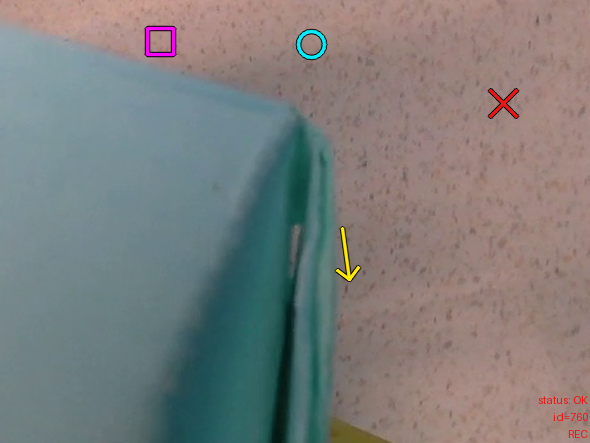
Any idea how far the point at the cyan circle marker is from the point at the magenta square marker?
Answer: 0.105 m
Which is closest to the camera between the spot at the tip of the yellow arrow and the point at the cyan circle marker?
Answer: the spot at the tip of the yellow arrow
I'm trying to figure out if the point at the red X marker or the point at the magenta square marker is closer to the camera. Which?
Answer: the point at the red X marker
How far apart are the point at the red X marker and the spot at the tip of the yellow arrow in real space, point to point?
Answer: 0.127 m
